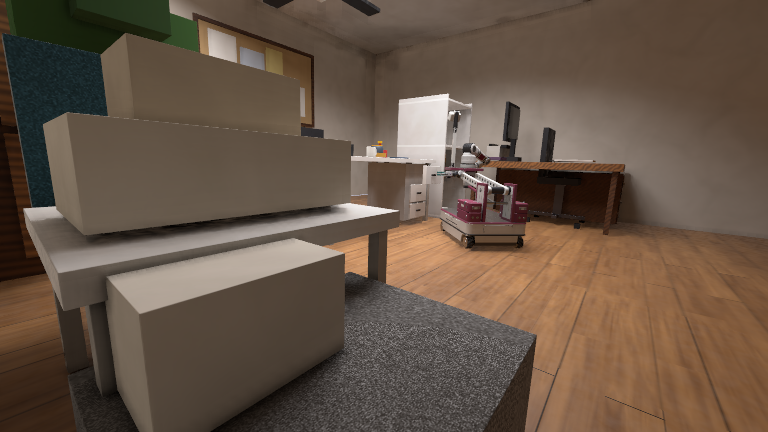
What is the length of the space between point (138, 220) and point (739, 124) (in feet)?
17.477

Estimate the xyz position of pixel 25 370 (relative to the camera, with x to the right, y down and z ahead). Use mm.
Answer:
(-1182, 509, 1005)

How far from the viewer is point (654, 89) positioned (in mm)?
3772

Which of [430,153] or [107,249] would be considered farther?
[430,153]

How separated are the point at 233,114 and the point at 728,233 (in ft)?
16.986

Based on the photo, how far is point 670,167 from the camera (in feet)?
12.356

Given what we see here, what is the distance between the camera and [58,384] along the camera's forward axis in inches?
37.35

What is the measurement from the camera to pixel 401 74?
599.9 centimetres

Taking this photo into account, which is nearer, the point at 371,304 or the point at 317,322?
the point at 317,322

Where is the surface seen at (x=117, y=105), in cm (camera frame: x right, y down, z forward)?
(-69.5, -28.8, 79.5)

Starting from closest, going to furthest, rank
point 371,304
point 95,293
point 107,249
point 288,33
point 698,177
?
point 95,293 → point 107,249 → point 371,304 → point 698,177 → point 288,33

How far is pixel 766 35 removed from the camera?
125.68 inches

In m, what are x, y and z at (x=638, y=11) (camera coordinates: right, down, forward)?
(3.153, -2.534, 3.778)

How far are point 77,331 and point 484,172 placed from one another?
16.853ft

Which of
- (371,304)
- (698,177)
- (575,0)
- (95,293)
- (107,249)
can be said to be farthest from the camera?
(575,0)

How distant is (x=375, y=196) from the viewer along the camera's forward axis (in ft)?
12.184

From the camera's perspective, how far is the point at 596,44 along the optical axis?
407.0cm

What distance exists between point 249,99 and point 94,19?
3.690ft

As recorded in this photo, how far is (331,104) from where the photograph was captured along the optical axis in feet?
18.335

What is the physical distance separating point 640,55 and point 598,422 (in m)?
4.709

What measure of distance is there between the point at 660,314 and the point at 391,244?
1763 mm

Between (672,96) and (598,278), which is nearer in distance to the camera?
(598,278)

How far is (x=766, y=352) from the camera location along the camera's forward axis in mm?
1229
